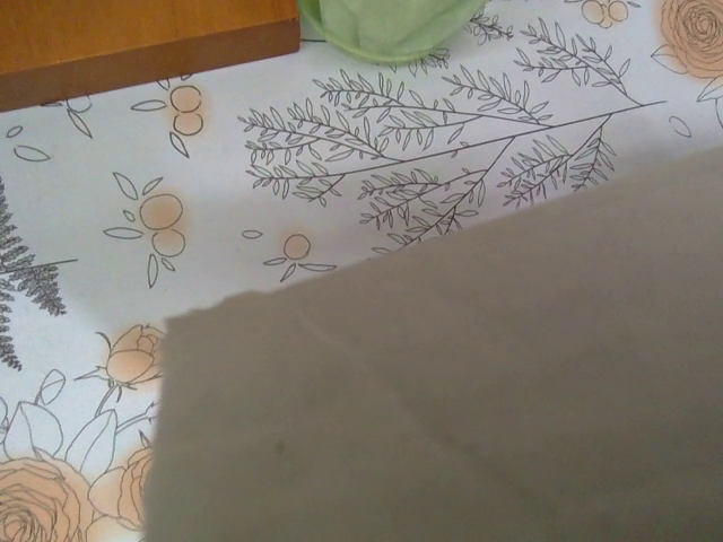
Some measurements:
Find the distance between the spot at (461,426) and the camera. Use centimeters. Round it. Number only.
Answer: 14
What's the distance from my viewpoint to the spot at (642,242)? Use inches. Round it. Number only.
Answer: 6
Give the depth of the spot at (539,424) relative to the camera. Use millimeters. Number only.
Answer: 137
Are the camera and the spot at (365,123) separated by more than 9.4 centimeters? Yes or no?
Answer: Yes.
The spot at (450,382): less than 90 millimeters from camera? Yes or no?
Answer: No.
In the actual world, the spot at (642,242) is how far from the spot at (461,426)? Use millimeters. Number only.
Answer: 91
